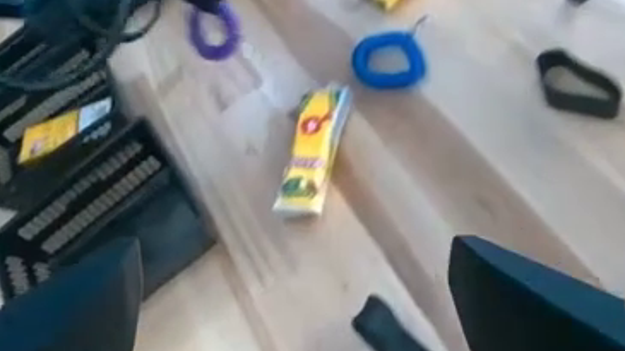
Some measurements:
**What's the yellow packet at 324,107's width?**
1.1 inches.

